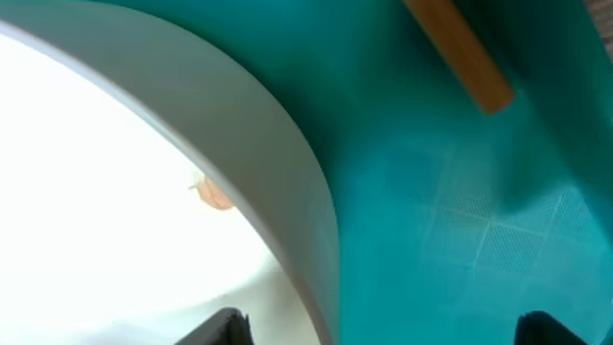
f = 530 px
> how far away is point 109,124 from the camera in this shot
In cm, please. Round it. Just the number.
12
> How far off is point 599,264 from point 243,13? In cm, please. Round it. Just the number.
9
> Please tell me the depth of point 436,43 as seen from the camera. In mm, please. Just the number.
95
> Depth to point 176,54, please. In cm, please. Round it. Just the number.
9
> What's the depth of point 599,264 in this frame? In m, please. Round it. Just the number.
0.11
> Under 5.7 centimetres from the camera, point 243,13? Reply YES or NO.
NO.
